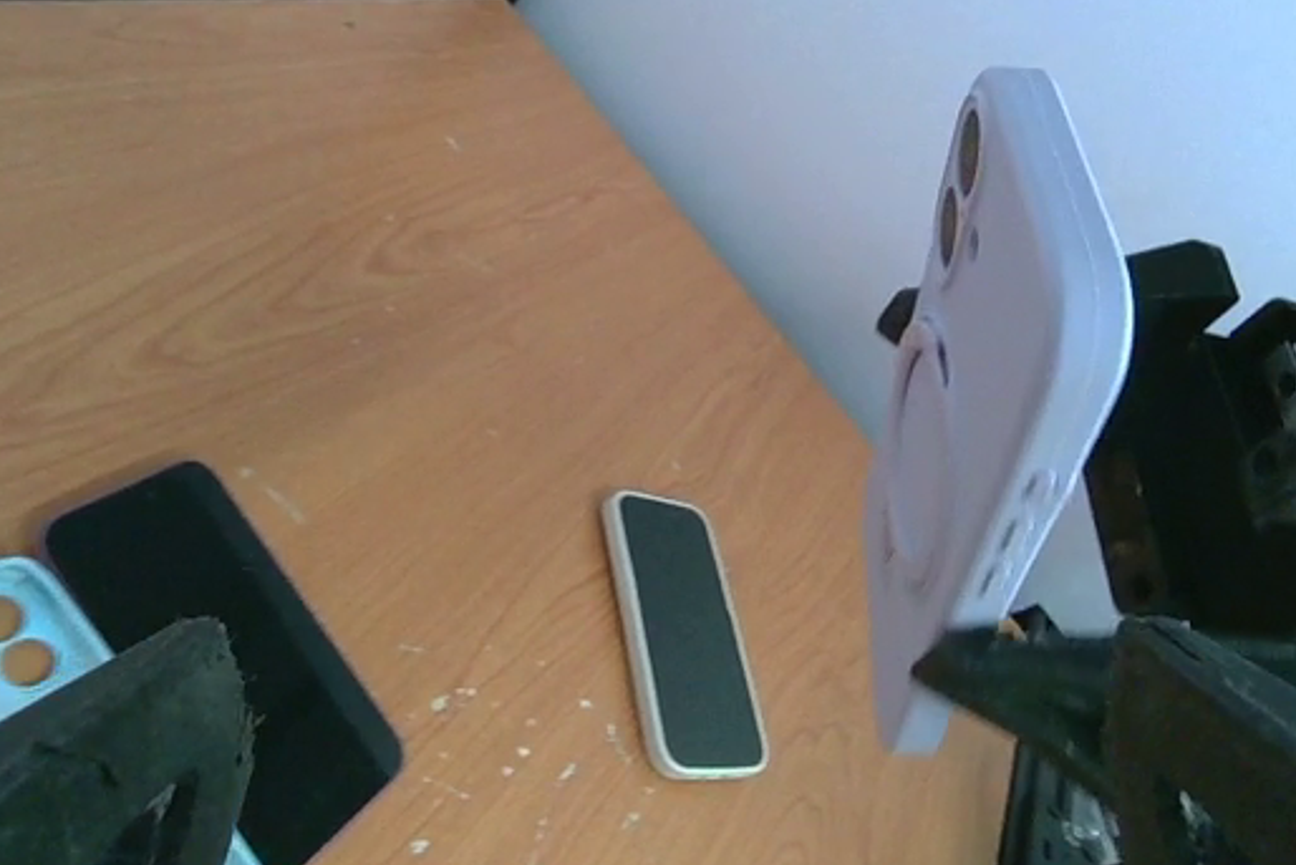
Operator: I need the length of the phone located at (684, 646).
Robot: about 6.0 inches
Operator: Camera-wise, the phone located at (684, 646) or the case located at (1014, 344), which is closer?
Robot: the case
